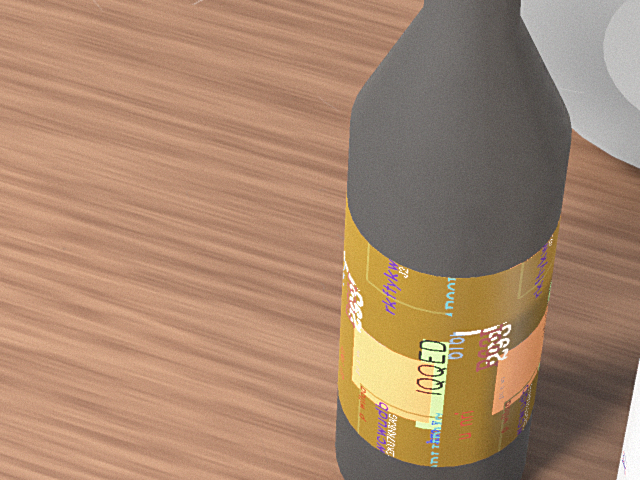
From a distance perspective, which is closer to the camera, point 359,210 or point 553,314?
point 359,210

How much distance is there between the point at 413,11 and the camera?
1.169 metres

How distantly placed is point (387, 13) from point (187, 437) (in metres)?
0.258

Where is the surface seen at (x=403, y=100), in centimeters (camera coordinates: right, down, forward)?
(2.8, -4.6, 83.4)

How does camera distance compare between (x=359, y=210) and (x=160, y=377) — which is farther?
(x=160, y=377)

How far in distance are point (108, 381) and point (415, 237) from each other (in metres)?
0.213

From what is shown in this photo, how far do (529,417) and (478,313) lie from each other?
96 millimetres

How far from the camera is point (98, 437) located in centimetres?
100.5

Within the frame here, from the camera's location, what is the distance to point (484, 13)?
80.4cm

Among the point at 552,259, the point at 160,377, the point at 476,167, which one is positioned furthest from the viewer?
the point at 160,377

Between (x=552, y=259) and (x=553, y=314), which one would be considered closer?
(x=552, y=259)

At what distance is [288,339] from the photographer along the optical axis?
104.0 centimetres

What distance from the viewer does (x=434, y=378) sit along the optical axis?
910 millimetres

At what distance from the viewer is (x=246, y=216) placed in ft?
3.556

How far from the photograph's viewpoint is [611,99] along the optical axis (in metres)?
1.124

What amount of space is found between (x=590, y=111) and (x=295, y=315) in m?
0.168

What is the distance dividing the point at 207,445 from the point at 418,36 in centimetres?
24.4

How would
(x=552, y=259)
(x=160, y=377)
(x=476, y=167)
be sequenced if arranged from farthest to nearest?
(x=160, y=377)
(x=552, y=259)
(x=476, y=167)

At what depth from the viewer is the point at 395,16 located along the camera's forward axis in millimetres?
1167

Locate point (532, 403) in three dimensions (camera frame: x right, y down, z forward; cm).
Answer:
(8.1, 6.2, 96.2)

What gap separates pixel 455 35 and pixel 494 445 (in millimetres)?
200

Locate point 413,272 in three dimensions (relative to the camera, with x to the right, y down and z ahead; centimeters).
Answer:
(3.2, 1.1, 87.0)

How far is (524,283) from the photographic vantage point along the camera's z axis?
2.897 ft
